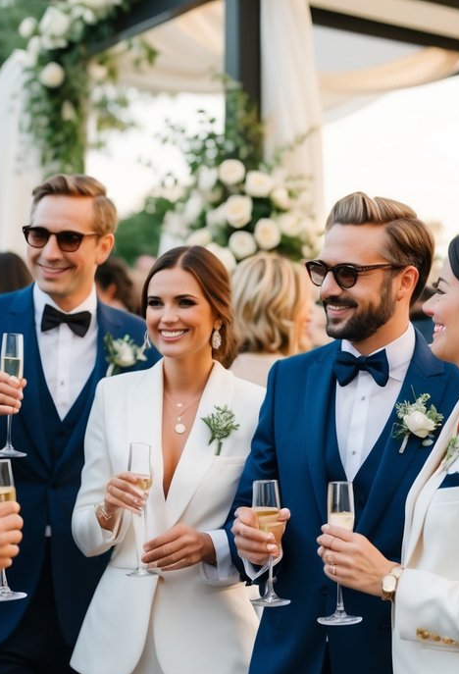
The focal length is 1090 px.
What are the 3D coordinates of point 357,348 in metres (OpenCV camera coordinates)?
(0.36, 0.03, 3.09)

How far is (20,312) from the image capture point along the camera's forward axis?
3.84 m

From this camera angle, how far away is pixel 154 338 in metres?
3.36

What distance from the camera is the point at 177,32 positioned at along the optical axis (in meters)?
8.03

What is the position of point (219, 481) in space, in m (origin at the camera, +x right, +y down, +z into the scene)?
(-0.03, 0.43, 3.22)

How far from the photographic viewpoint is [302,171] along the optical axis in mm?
6558

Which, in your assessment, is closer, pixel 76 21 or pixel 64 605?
pixel 64 605

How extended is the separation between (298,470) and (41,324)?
1.27m

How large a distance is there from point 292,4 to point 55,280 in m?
3.32

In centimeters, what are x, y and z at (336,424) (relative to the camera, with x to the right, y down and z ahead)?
(30, 24, 299)

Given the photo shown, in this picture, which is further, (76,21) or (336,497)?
(76,21)

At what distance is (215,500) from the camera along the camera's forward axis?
3217 mm

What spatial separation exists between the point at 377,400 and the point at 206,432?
0.57 m

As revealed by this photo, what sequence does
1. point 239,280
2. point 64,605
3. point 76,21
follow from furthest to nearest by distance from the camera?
point 76,21, point 239,280, point 64,605

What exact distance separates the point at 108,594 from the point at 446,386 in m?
1.17

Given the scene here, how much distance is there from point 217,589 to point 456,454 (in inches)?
39.9

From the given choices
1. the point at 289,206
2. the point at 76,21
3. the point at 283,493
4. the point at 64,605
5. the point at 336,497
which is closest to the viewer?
the point at 336,497

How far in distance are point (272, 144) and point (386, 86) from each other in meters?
2.65

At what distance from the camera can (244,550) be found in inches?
108

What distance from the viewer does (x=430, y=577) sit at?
2380mm

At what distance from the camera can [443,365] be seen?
9.98 ft

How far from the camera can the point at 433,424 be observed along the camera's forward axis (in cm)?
277
